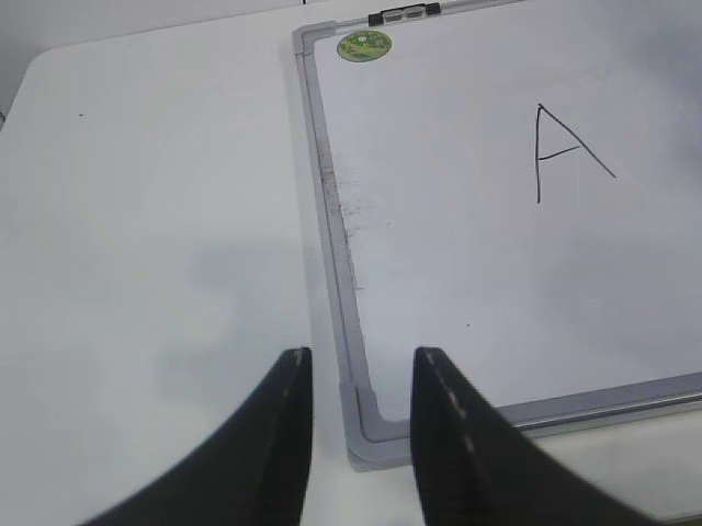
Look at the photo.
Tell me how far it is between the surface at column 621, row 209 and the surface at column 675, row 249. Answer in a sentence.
The surface at column 621, row 209 and the surface at column 675, row 249 are 0.043 m apart.

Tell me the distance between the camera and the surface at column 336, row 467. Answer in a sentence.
Along the camera's viewing axis, the surface at column 336, row 467 is 0.298 m out.

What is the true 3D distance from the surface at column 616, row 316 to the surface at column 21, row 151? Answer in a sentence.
Taking depth into account, the surface at column 616, row 316 and the surface at column 21, row 151 are 0.513 m apart.

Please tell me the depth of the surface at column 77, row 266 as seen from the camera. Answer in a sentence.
From the lens, the surface at column 77, row 266 is about 0.410 m away.

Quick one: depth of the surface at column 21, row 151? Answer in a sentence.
The surface at column 21, row 151 sits 0.502 m from the camera.

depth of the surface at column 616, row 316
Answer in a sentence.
Along the camera's viewing axis, the surface at column 616, row 316 is 0.331 m out.

